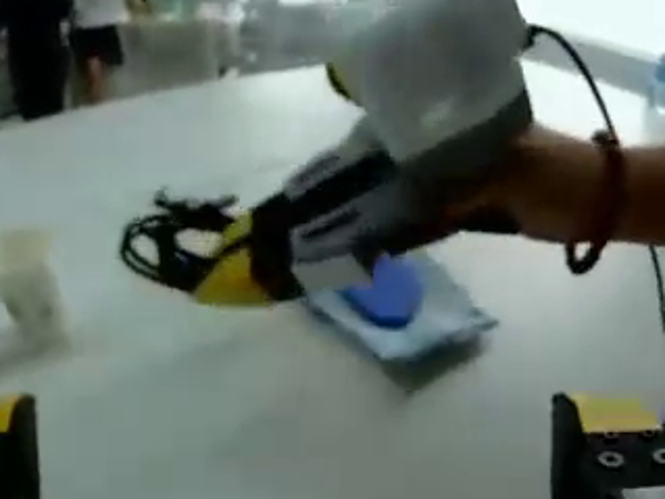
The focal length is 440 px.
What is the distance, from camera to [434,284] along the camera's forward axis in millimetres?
387

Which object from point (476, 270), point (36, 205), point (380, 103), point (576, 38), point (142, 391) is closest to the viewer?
point (380, 103)

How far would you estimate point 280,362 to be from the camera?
31.9 cm

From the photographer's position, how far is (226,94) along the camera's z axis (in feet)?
3.247

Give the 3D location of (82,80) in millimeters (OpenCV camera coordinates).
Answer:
(-1629, -1091, 2409)

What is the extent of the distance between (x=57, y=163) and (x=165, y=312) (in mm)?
452

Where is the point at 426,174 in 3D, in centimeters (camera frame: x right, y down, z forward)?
(3.6, -2.8, 16.7)

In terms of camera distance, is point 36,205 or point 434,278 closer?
point 434,278

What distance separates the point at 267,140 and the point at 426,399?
0.536m

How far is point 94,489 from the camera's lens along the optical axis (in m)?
0.211

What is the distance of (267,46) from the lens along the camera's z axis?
8.391ft

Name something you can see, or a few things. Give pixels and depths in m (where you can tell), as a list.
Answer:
- white cup [30, 282]: 0.270 m
- white table [274, 433]: 0.266 m
- blue-and-white packet [401, 303]: 0.363 m
- black cable [165, 239]

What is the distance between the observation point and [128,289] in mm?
375

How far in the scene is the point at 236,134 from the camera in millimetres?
734

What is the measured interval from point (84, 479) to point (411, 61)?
11.14 inches

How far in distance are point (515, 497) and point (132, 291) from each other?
0.349 metres

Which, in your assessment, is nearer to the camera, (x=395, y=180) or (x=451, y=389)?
(x=395, y=180)

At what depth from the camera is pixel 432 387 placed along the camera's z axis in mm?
304
